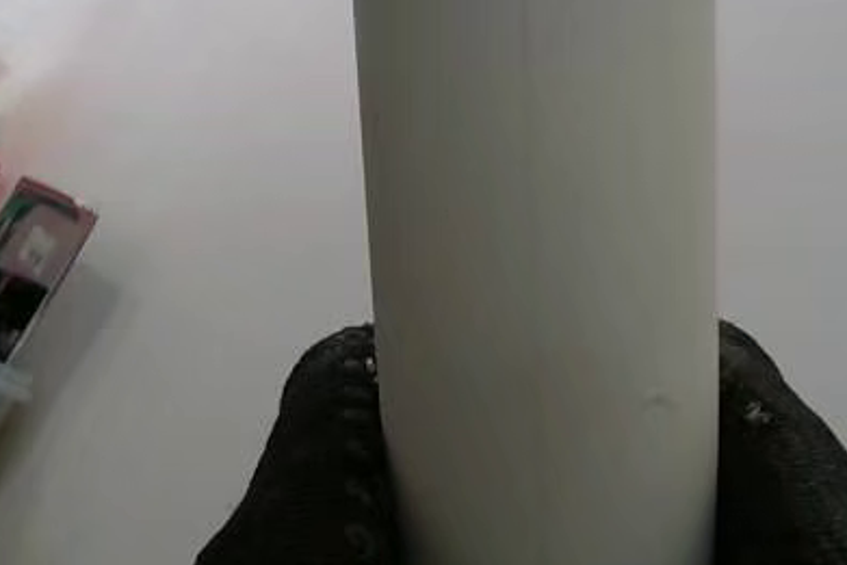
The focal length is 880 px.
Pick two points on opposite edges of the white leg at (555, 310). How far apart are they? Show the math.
True size ≈ 2.7 cm
Opposite edges: (375, 312), (713, 310)
Size in the image = √((713 - 375)² + (312 - 310)²) = 338 px
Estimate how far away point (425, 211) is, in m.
0.065
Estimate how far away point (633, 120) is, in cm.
6.2
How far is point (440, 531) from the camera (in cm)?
6.8
